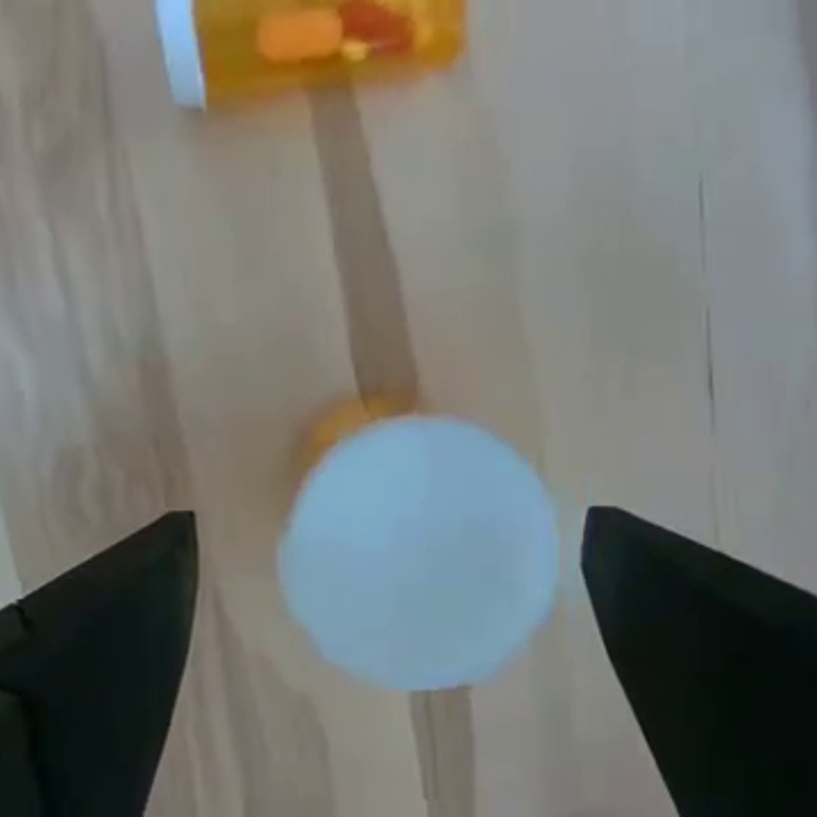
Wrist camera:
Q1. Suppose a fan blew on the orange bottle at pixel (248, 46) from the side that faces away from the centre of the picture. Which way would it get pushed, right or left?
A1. Right

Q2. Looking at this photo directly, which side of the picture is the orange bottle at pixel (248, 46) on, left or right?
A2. Left

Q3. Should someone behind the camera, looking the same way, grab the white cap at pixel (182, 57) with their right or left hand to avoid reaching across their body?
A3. Left

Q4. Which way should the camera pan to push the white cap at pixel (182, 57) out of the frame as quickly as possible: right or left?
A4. Right

